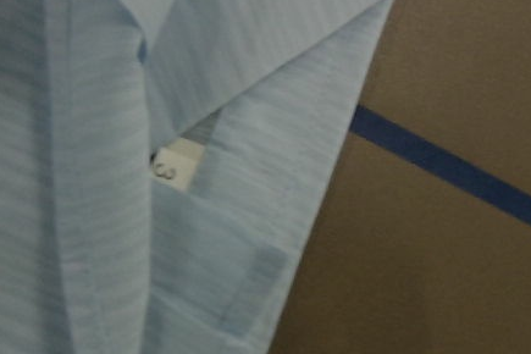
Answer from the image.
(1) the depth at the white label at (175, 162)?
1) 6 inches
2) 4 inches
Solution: 1
